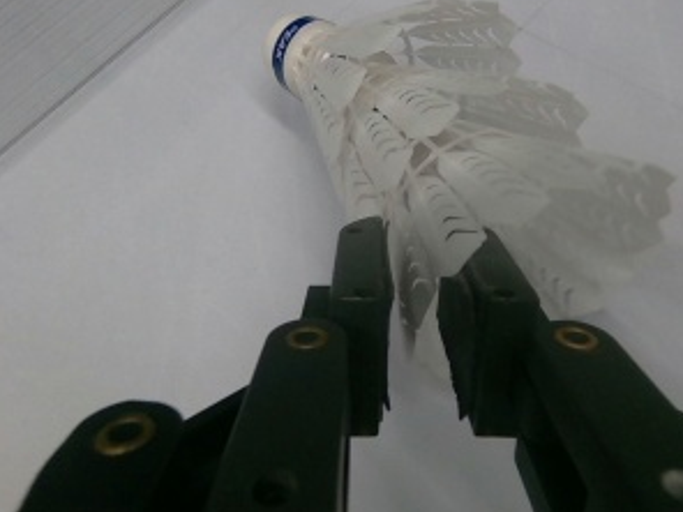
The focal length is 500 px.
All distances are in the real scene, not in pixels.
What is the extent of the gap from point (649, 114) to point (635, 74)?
16mm

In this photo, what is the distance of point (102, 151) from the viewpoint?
0.620 ft

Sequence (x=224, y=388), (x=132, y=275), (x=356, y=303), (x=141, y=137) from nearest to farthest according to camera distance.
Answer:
1. (x=356, y=303)
2. (x=224, y=388)
3. (x=132, y=275)
4. (x=141, y=137)

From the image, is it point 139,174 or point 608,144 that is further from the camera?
point 139,174

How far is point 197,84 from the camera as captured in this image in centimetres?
19.2

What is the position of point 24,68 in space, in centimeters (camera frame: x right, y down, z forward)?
(-13.1, -7.8, 21.4)

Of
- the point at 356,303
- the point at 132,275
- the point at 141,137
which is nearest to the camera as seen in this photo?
the point at 356,303

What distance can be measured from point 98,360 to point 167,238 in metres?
0.04

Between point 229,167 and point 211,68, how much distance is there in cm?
4.7

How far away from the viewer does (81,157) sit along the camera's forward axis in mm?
190

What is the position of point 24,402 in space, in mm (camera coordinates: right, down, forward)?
(-96, 44, 158)

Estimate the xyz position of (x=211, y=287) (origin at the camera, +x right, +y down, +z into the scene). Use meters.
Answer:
(-0.040, 0.010, 0.159)

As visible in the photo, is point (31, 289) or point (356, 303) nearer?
point (356, 303)

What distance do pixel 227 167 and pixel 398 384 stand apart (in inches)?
3.71

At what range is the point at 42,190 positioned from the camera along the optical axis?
7.40 inches

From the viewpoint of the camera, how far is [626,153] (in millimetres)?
145

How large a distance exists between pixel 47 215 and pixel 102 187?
0.85 inches

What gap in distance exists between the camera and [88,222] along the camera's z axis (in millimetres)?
178

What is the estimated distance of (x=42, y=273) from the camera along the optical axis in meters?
0.17

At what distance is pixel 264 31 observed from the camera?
0.20 m

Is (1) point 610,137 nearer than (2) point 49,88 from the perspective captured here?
Yes

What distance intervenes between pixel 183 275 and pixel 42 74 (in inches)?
4.63

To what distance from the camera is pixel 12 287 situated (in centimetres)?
17.4
